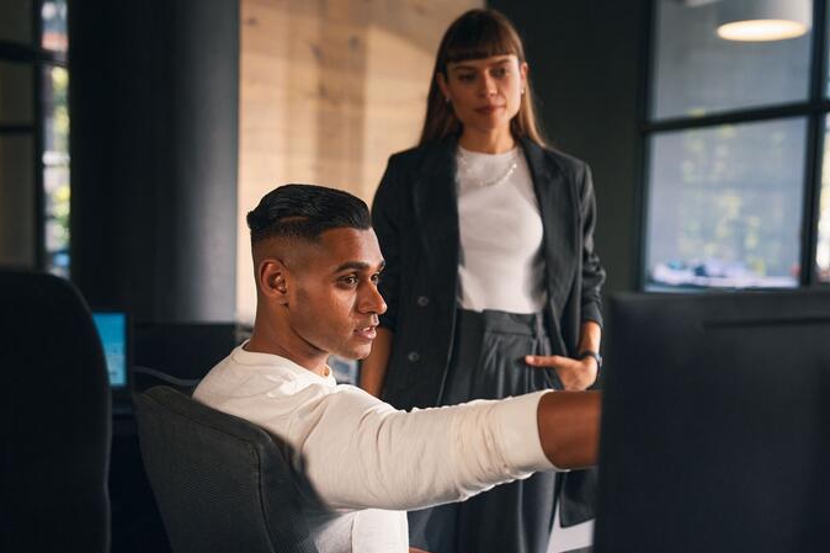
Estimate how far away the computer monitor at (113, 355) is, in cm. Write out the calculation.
Edge pixels: (107, 312), (126, 386)
Real size ≈ 19.7 cm
Apparent size = √((126 - 107)² + (386 - 312)²) = 76 px
Focal length ≈ 1050 px
Depth = focal length · real size / apparent size = 1050 · 19.7 / 76 = 272.2 cm
